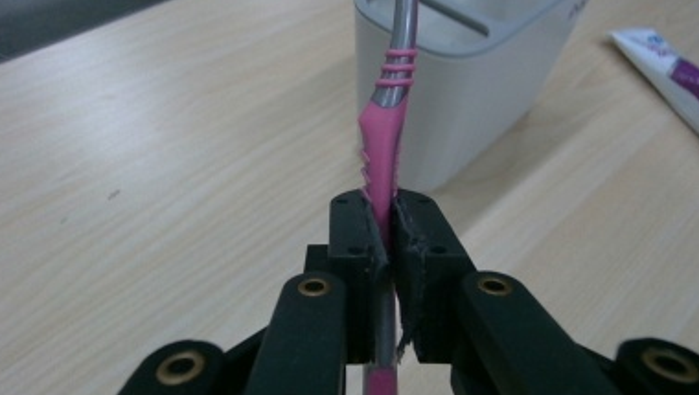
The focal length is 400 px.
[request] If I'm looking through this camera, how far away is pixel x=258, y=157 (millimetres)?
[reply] about 285 mm
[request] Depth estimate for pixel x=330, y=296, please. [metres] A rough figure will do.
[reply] about 0.07 m
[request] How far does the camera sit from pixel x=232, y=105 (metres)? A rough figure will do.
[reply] about 0.32 m
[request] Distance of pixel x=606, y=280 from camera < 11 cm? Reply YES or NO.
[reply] NO
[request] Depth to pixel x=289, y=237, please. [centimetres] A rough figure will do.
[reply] about 25 cm
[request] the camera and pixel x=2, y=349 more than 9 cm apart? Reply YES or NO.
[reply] YES
